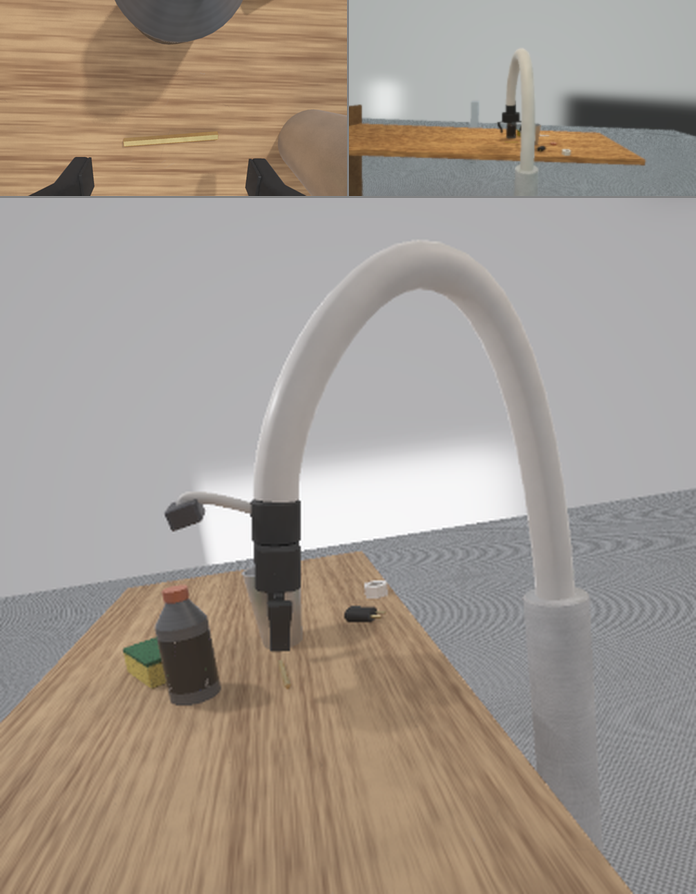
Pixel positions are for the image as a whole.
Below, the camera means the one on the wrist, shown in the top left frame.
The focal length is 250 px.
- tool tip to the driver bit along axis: 2.1 in
